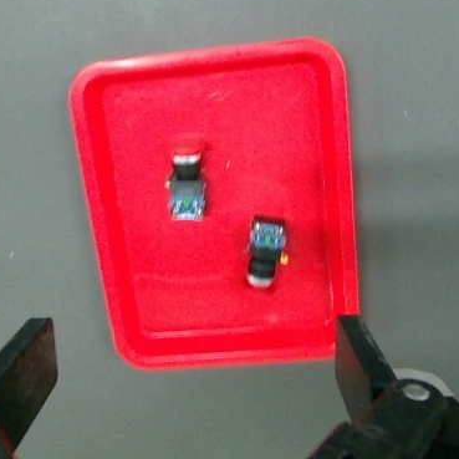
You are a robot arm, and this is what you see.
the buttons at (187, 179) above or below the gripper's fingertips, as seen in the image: Above
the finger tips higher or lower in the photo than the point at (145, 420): Higher
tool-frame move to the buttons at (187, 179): Left 0.030 meters, then up 0.021 meters, then forward 0.315 meters
